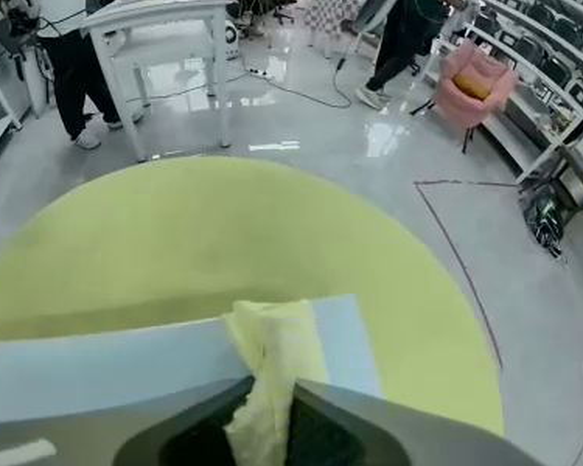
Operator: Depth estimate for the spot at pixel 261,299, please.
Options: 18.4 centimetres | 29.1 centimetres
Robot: 18.4 centimetres
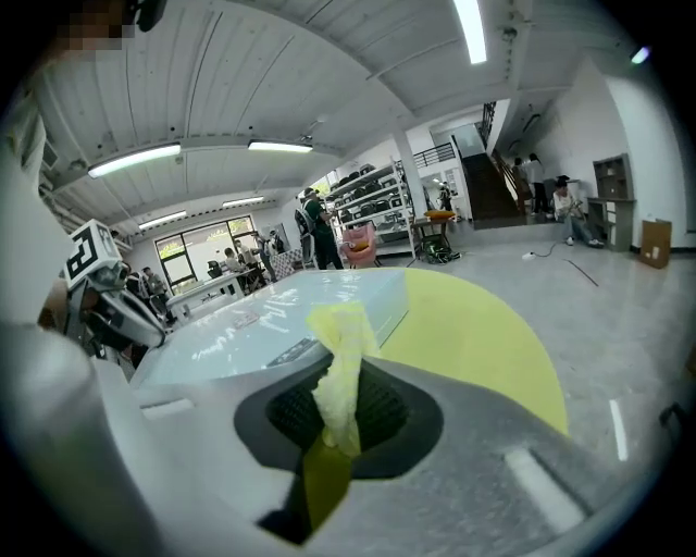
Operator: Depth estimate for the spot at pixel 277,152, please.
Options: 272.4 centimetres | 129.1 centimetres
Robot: 272.4 centimetres
